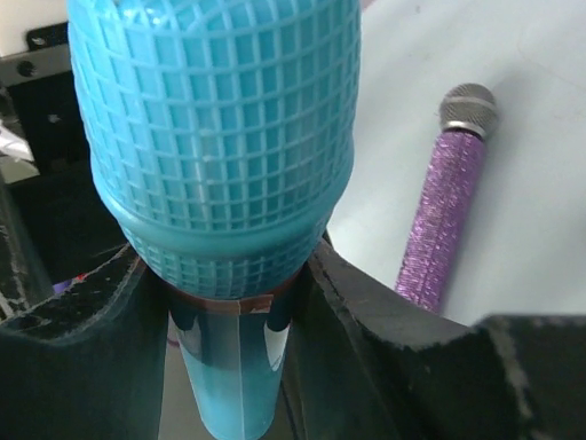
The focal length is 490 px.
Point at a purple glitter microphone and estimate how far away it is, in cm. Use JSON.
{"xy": [469, 112], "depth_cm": 43.5}
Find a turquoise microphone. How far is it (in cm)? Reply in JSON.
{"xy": [213, 2], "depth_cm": 5.3}
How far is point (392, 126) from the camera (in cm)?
55.6
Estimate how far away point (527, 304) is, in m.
0.368
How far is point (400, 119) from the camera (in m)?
0.554
